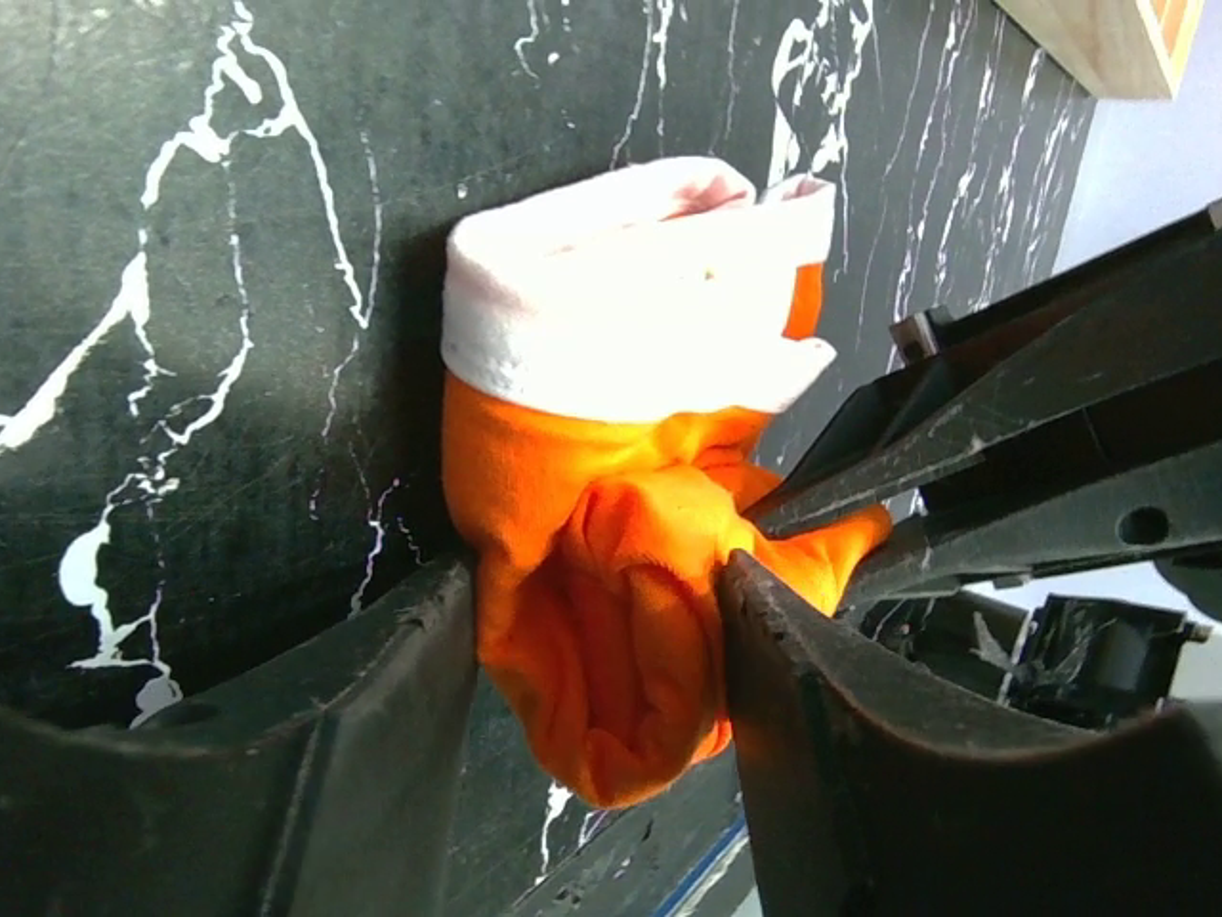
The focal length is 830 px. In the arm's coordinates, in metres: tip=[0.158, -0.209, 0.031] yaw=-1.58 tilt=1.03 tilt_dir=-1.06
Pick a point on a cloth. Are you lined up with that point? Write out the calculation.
Cloth: at (631, 291)
Spot straight below the gripper: (508, 532)
Offset right in the image ~ 0.006 m
Offset up in the image ~ 0.049 m
Image right, in the arm's axes = (cos(yaw), sin(yaw)) = (cos(-1.58), sin(-1.58)) = (-0.009, -1.000)
Image up, in the arm's axes = (-sin(yaw), cos(yaw)) = (1.000, -0.009)
Move = offset right * image right + offset up * image up = 0.006 * (-0.009, -1.000) + 0.049 * (1.000, -0.009) = (0.049, -0.006) m
Target = tip + move = (0.158, -0.209) + (0.049, -0.006) = (0.207, -0.215) m
Distance to move = sqrt(0.049**2 + (-0.006)**2) = 0.049 m
Lined up (within 0.02 m)? 0.049 >= 0.02, so no
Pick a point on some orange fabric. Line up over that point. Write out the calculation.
Orange fabric: at (596, 505)
Spot straight below the gripper: (508, 532)
Offset right in the image ~ -0.008 m (measured in the arm's xy plane; from this camera angle, the point appears right of the landing spot)
Offset up in the image ~ 0.018 m
Image right, in the arm's axes = (cos(yaw), sin(yaw)) = (cos(-1.58), sin(-1.58)) = (-0.009, -1.000)
Image up, in the arm's axes = (-sin(yaw), cos(yaw)) = (1.000, -0.009)
Move = offset right * image right + offset up * image up = -0.008 * (-0.009, -1.000) + 0.018 * (1.000, -0.009) = (0.018, 0.008) m
Target = tip + move = (0.158, -0.209) + (0.018, 0.008) = (0.176, -0.201) m
Distance to move = sqrt(0.018**2 + 0.008**2) = 0.01970 m
Lined up before moving (within 0.02 m)? 0.01970 < 0.02, so yes
